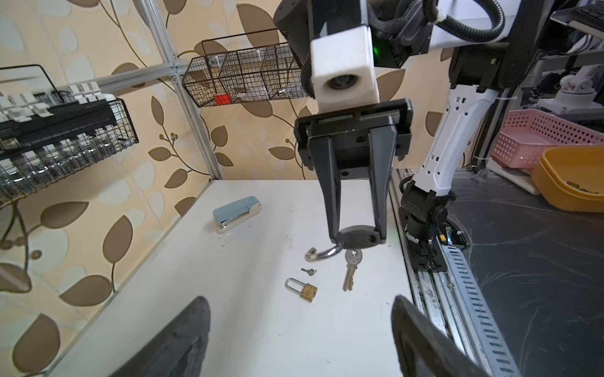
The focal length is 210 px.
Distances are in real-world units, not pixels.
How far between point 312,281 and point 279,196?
0.34 meters

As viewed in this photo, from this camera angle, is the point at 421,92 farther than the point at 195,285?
Yes

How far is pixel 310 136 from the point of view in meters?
0.18

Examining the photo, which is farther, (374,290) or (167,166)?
(167,166)

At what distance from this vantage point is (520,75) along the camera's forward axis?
33.2 cm

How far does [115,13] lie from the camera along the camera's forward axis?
0.57 meters

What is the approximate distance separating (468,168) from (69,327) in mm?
1180

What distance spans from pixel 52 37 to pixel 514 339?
3.420ft

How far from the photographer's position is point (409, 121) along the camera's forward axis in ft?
0.58

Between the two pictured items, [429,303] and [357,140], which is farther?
[429,303]

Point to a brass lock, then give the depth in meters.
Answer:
(308, 291), 0.460 meters

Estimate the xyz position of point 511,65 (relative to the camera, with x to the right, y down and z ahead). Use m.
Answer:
(0.321, -0.176, 0.321)

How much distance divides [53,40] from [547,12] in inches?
34.64

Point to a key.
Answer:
[350,274]

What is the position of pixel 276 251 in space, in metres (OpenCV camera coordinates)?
(-0.067, 0.158, 0.569)

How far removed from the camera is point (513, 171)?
2.199 feet

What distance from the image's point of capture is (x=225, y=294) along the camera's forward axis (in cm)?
49.3

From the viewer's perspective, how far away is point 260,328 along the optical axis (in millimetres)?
426

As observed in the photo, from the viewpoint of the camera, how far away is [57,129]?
1.086 ft
